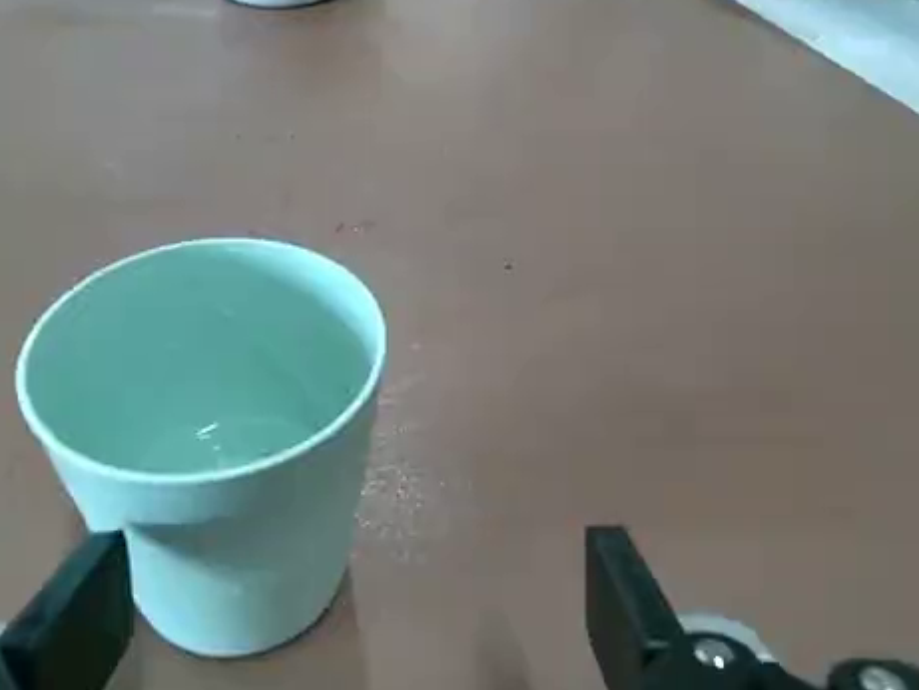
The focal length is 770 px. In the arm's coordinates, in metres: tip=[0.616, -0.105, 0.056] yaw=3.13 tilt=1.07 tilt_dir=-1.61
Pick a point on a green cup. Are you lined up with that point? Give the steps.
Green cup: at (196, 399)
Spot straight below the gripper: (364, 677)
Gap right in the picture ≈ -0.050 m
Gap up in the picture ≈ 0.059 m
Picture right, in the arm's axes = (cos(yaw), sin(yaw)) = (cos(3.13), sin(3.13)) = (-1.000, 0.012)
Picture up, in the arm's axes = (-sin(yaw), cos(yaw)) = (-0.012, -1.000)
Move = gap right × picture right + gap up × picture up = -0.050 × (-1.000, 0.012) + 0.059 × (-0.012, -1.000) = (0.049, -0.060) m
New position = tip + move = (0.616, -0.105) + (0.049, -0.060) = (0.665, -0.165) m
Distance to move = √(0.049² + (-0.060)²) = 0.077 m
Lined up (within 0.02 m)? 0.077 ≥ 0.02, so no
